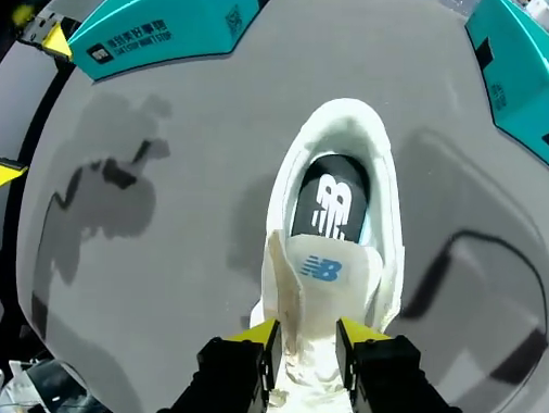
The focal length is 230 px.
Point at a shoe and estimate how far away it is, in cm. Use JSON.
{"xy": [333, 254], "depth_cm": 13.1}
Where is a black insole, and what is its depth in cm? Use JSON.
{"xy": [333, 192], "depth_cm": 18.4}
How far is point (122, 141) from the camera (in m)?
0.232
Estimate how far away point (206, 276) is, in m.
0.222
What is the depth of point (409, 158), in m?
0.226
